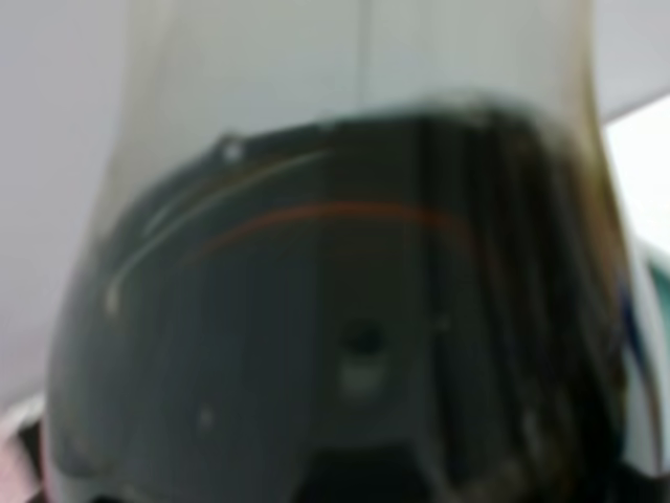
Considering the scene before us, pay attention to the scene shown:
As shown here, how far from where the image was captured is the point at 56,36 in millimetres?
281

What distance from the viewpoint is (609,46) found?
21.52 inches

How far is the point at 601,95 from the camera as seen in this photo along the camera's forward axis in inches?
21.51

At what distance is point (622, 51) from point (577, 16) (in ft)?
0.277

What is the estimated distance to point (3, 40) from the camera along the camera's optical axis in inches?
10.64

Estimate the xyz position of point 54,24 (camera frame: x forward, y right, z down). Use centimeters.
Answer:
(27.8, -12.4, -10.0)

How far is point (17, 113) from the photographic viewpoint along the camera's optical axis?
0.962 ft

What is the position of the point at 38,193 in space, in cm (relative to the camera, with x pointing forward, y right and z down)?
(32.3, -15.2, -3.1)

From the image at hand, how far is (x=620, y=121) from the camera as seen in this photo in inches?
21.27

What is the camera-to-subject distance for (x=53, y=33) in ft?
0.918

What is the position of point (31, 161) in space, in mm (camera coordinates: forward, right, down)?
(312, -150, -45)

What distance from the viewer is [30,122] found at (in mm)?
299

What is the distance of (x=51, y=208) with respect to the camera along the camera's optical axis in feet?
1.084
